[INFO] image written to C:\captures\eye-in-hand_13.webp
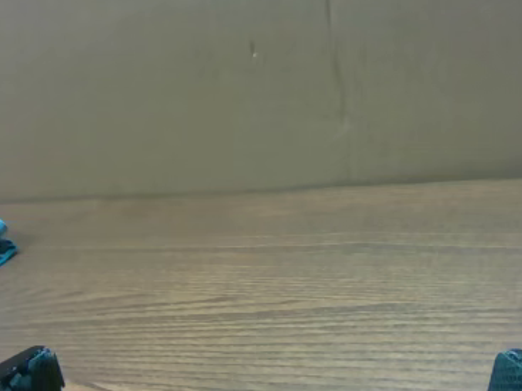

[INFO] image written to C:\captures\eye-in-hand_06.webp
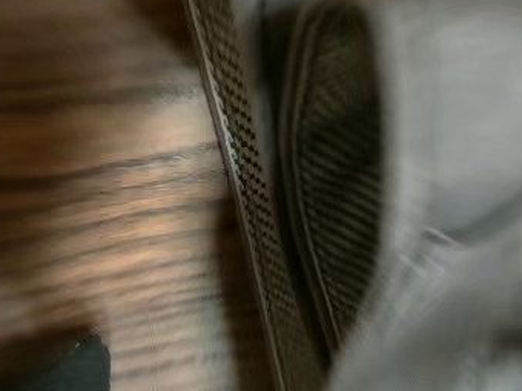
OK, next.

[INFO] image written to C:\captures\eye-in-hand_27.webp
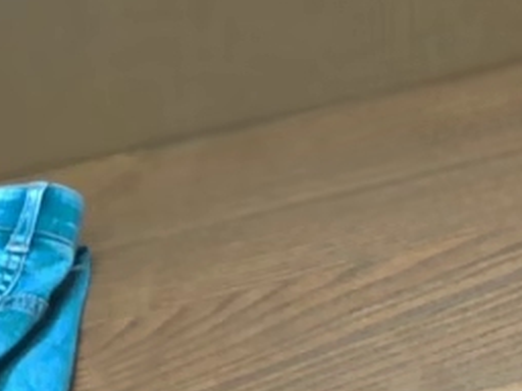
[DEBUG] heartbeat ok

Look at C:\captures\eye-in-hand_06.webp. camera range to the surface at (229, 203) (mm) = 106
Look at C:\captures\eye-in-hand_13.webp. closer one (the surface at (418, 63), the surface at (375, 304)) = surface at (375, 304)
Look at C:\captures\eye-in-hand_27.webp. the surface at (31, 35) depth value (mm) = 560
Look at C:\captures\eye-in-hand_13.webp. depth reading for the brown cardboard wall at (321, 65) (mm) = 572
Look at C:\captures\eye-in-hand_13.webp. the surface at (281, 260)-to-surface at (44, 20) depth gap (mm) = 158
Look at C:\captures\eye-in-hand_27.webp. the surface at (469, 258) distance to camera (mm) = 390
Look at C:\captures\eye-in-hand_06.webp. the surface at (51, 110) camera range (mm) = 93
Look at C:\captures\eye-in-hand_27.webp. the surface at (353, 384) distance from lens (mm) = 323
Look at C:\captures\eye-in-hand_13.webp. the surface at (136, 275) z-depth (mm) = 537
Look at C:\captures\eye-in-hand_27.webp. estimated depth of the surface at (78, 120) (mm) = 607
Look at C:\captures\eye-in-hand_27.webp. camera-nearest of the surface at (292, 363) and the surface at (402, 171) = surface at (292, 363)
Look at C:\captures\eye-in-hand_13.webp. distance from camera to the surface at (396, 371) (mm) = 329
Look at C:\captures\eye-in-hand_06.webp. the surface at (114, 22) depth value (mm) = 91
